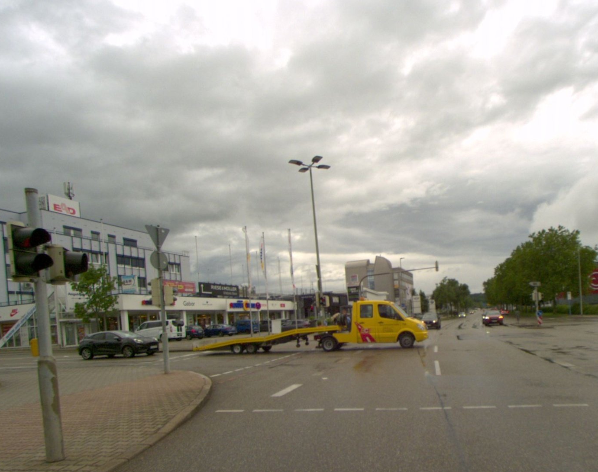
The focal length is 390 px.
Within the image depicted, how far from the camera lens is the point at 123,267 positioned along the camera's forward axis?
6485 cm

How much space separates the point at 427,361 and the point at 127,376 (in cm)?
999

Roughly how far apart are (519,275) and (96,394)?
210ft

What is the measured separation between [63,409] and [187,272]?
68421 millimetres

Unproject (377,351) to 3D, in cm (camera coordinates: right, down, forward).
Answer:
(363, 522, 1715)

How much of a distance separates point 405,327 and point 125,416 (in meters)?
12.7

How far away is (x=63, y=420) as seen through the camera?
23.8 feet

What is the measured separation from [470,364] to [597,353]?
14.1 ft

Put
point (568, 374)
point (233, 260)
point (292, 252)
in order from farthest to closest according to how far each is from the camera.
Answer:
1. point (233, 260)
2. point (292, 252)
3. point (568, 374)

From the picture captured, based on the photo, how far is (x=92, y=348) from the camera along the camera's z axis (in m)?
23.0

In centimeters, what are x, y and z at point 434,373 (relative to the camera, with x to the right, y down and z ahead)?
(364, 360, 961)

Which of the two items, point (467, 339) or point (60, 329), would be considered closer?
point (467, 339)

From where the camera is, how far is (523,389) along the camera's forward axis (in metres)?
6.84

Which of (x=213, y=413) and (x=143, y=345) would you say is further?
(x=143, y=345)

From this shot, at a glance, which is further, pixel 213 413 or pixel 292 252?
pixel 292 252

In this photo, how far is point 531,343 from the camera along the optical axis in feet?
51.5

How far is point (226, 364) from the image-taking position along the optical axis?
52.4 feet

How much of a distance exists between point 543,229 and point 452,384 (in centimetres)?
6081

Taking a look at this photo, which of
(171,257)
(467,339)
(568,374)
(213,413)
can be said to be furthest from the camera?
(171,257)

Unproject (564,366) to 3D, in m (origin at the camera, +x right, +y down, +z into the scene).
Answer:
(7.22, 3.40, 9.17)

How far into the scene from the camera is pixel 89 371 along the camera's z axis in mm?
16563

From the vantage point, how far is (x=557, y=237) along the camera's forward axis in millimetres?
54698

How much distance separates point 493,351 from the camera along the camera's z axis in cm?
1388
